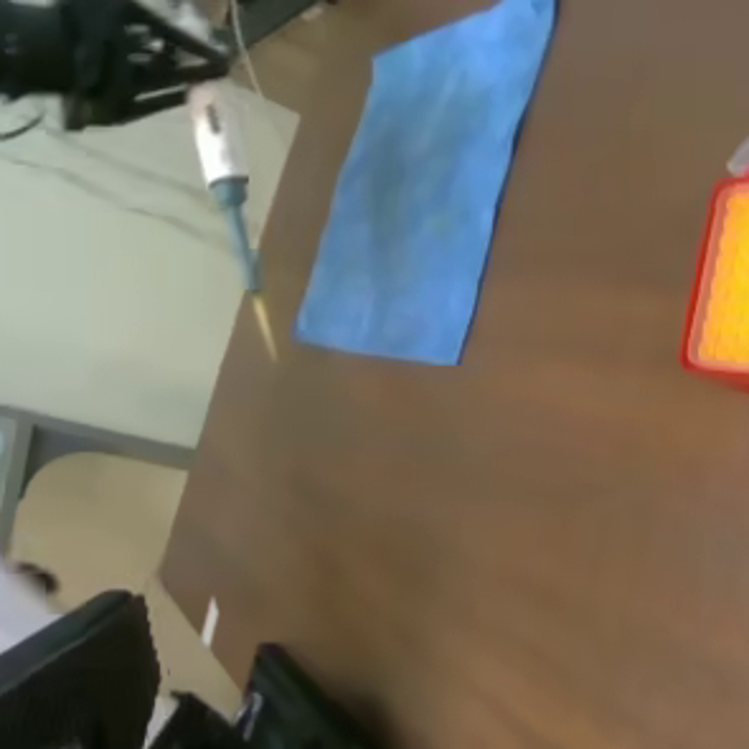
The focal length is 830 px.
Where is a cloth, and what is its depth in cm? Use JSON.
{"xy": [394, 290], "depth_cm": 68.9}
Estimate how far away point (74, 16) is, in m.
0.519
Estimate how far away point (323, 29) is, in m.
1.042
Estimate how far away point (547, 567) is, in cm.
45.9
